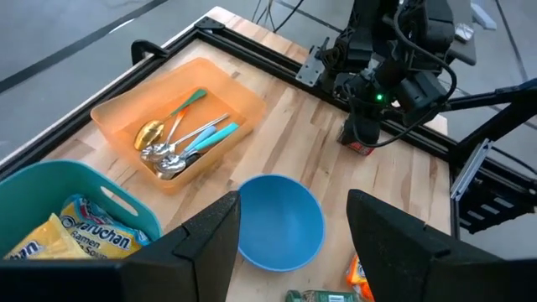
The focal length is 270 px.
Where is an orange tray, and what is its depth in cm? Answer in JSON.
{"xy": [153, 99], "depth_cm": 53.1}
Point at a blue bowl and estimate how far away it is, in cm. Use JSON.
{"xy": [282, 221], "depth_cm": 46.5}
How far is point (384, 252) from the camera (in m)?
0.08
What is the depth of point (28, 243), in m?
0.29
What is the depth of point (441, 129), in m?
0.74
